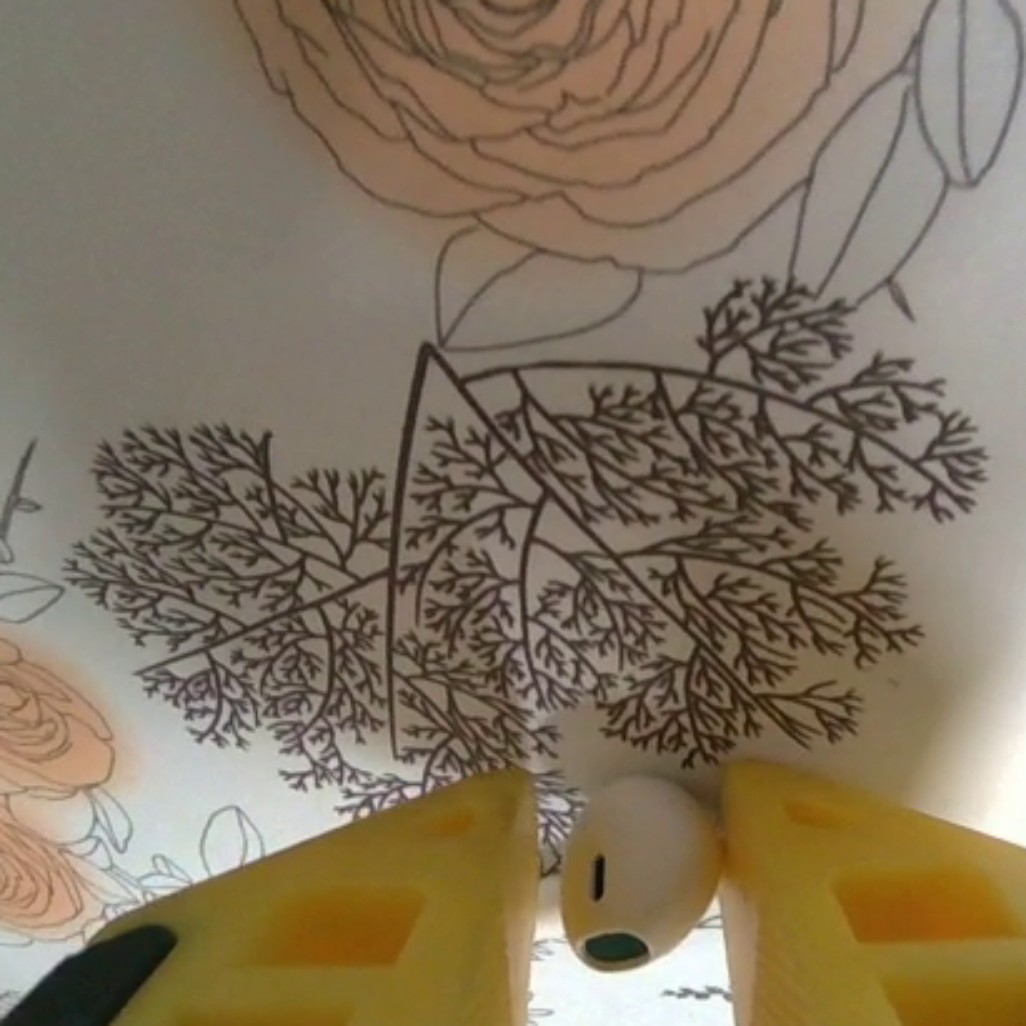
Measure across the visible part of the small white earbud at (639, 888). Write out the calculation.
Actual size ~ 1.6 cm
Edge pixels: (639, 777), (639, 964)
Apparent size = 964 - 777 = 187 px
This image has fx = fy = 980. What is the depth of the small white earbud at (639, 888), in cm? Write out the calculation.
Depth = focal length * actual size / apparent size = 980 * 1.6 / 187 = 8.4 cm
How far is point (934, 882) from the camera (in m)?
0.070
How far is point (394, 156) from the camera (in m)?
0.063
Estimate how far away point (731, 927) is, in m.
0.083
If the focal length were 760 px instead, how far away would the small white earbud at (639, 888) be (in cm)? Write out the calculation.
Depth = focal length * actual size / apparent size = 760 * 1.6 / 187 = 6.5 cm
